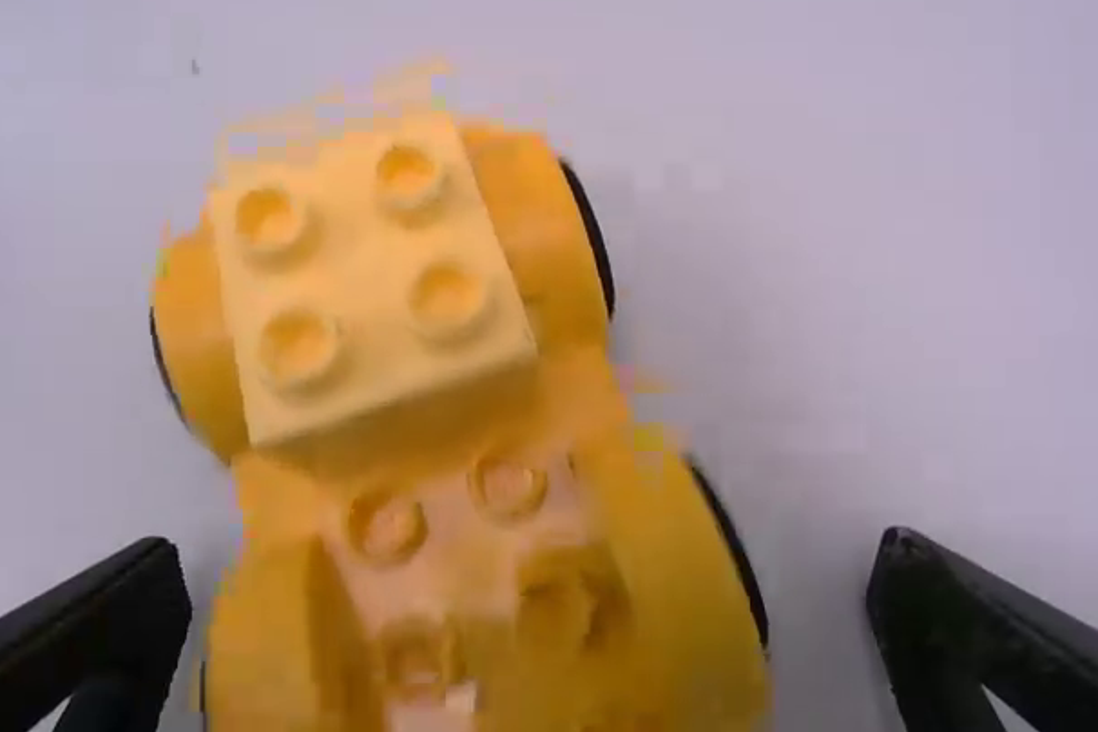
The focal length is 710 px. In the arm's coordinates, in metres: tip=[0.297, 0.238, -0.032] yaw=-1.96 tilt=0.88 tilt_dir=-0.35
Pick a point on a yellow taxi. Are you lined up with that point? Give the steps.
Yellow taxi: pixel (664, 615)
Where the gripper would land if lowered straight down: (525, 575)
Offset right in the image ≈ 0.015 m
Offset up in the image ≈ -0.006 m
Image right, in the arm's axes = (cos(yaw), sin(yaw)) = (cos(-1.96), sin(-1.96)) = (-0.379, -0.925)
Image up, in the arm's axes = (-sin(yaw), cos(yaw)) = (0.925, -0.379)
Move = offset right * image right + offset up * image up = 0.015 * (-0.379, -0.925) + (-0.006) * (0.925, -0.379) = (-0.011, -0.012) m
Target = tip + move = (0.297, 0.238) + (-0.011, -0.012) = (0.286, 0.226) m
Distance to move = sqrt((-0.011)^2 + (-0.012)^2) = 0.016 m
Lined up (within 0.02 m)? 0.016 < 0.02, so yes
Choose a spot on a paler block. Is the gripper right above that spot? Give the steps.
Paler block: pixel (374, 279)
Where the gripper would land if lowered straight down: (525, 575)
Offset right in the image ≈ -0.015 m
Offset up in the image ≈ 0.029 m
Image right, in the arm's axes = (cos(yaw), sin(yaw)) = (cos(-1.96), sin(-1.96)) = (-0.379, -0.925)
Image up, in the arm's axes = (-sin(yaw), cos(yaw)) = (0.925, -0.379)
Move = offset right * image right + offset up * image up = -0.015 * (-0.379, -0.925) + 0.029 * (0.925, -0.379) = (0.033, 0.003) m
Target = tip + move = (0.297, 0.238) + (0.033, 0.003) = (0.330, 0.241) m
Distance to move = sqrt(0.033^2 + 0.003^2) = 0.033 m
Lined up (within 0.02 m)? 0.033 >= 0.02, so no
